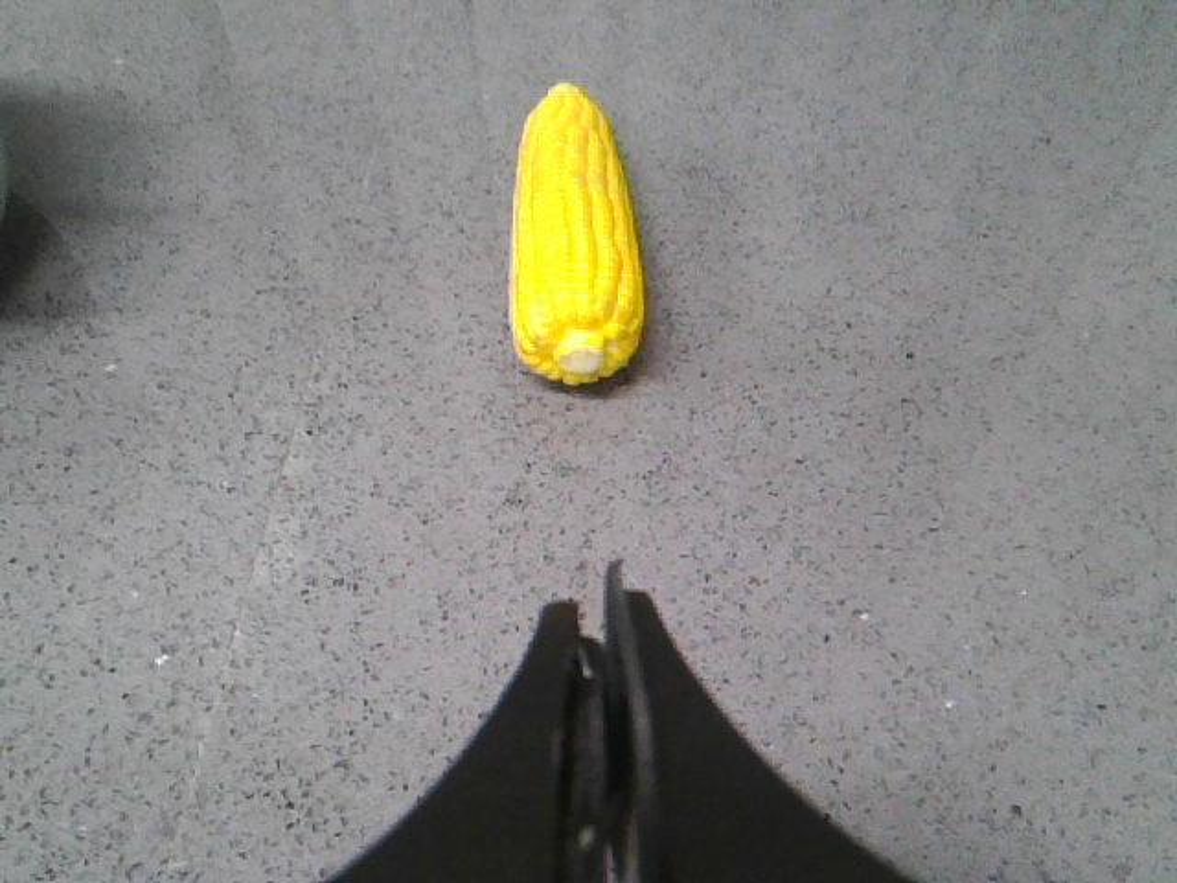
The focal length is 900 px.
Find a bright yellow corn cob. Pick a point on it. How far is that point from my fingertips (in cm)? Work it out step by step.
Where the fingertips would meet: pixel (606, 668), depth ≈ 11.7 cm
Bright yellow corn cob: pixel (578, 302), depth ≈ 32.5 cm
Ahead = object depth - fingertip depth = 32.5 - 11.7 = 20.8 cm
Right of the fingertips ≈ -0.5 cm
Down from the fingertips ≈ -7.4 cm
Straight-line distance = √(ahead² + right² + down²) = √(20.8² + (-0.5)² + (-7.4)²) = 22.1 cm
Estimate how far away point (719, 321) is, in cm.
37.9
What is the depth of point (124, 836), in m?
0.251
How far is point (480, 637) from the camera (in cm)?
28.8
